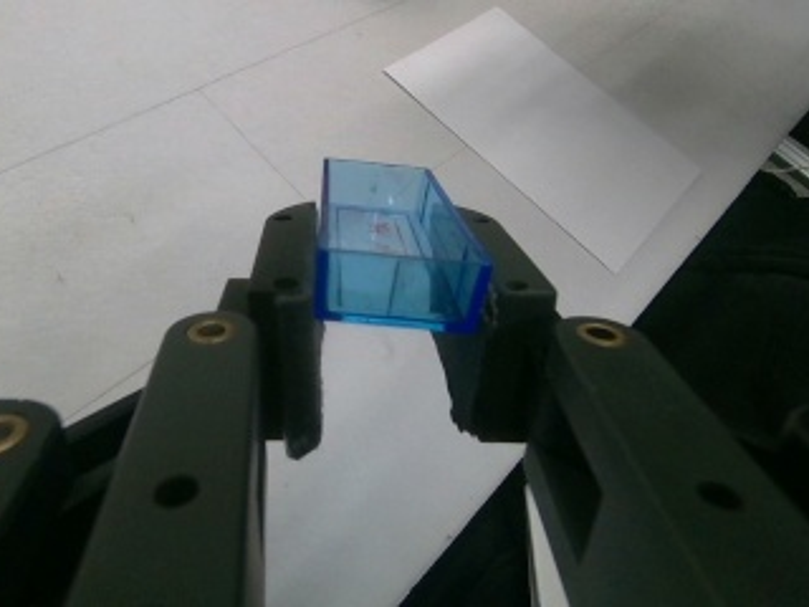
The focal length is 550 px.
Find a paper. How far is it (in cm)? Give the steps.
Position in the image: (582, 158)
Edges: (444, 38), (657, 221)
Size in pixels = sqrt((657 - 444)**2 + (221 - 38)**2) = 281 px
Real size ~ 14.5 cm
Depth = focal length * real size / size in pixels = 550 * 14.5 / 281 = 28.4 cm
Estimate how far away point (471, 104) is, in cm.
27.4
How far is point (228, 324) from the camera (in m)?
0.081
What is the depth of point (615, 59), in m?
0.323
